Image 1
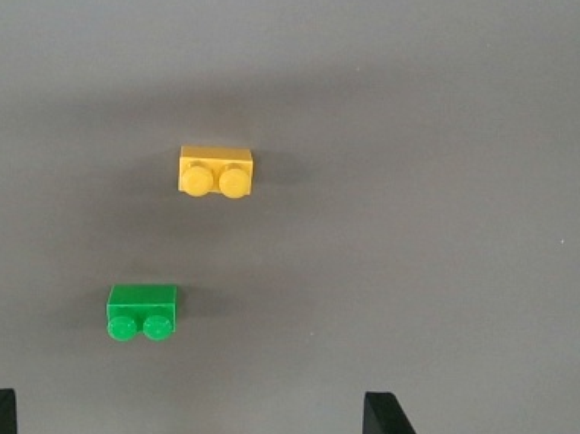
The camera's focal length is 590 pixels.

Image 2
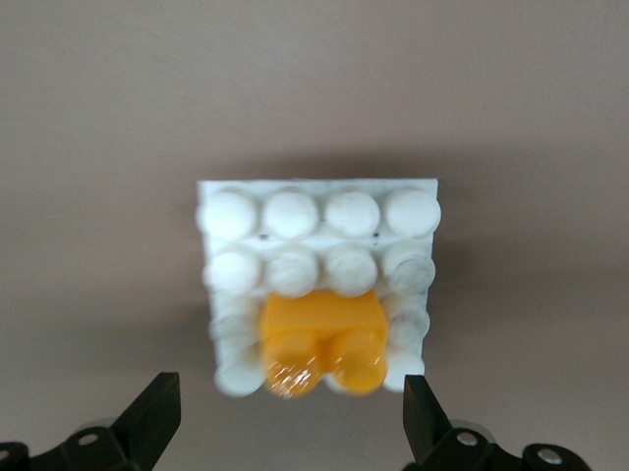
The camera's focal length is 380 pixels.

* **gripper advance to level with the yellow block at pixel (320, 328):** 0.026m
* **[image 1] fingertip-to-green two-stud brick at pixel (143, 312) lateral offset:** 0.070m left
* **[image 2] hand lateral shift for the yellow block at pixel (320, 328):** 0.012m right
